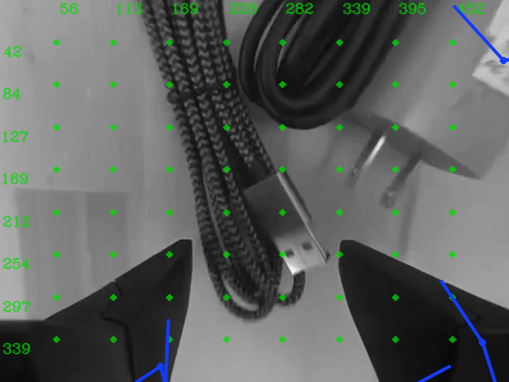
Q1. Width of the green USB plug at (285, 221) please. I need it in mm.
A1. Just about 14 mm.

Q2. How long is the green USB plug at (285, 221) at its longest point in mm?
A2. About 29 mm, I think.

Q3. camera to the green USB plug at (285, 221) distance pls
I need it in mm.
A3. Approximately 96 mm.

